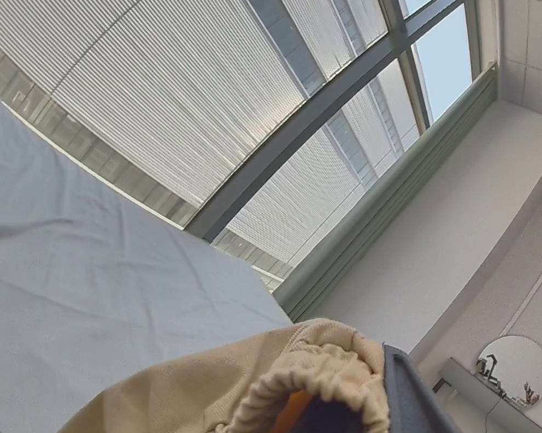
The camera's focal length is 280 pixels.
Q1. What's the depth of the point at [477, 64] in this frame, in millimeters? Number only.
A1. 1857

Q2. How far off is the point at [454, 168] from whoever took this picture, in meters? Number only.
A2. 1.970

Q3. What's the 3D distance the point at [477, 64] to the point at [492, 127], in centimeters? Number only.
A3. 61.9

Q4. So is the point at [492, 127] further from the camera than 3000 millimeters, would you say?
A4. No.

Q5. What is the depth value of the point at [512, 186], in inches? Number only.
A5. 63.6

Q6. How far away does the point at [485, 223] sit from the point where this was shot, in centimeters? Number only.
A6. 163.8

